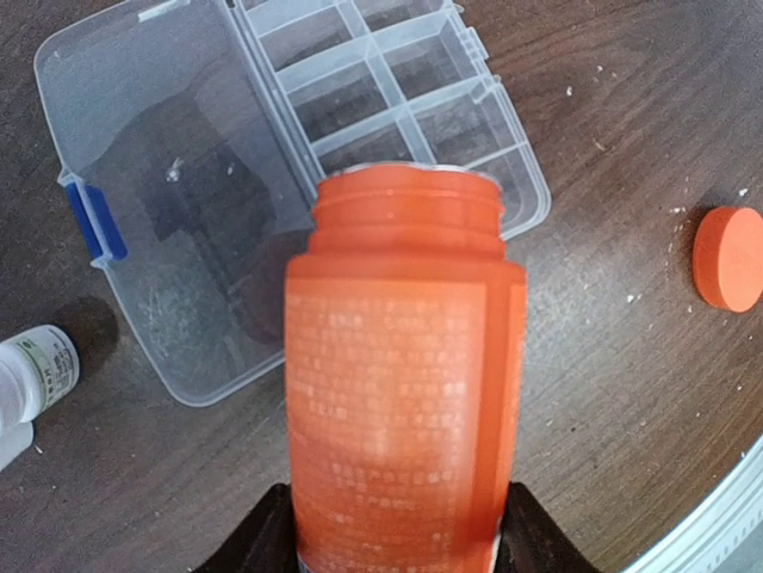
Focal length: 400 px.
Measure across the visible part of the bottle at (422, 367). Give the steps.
Actual size ~ 4.5 cm
Opposite edges: (287, 366), (520, 369)
Apparent size = sqrt((520 - 287)**2 + (369 - 366)**2) = 233 px
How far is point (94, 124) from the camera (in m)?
0.111
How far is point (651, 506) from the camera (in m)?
0.186
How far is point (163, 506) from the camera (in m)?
0.143
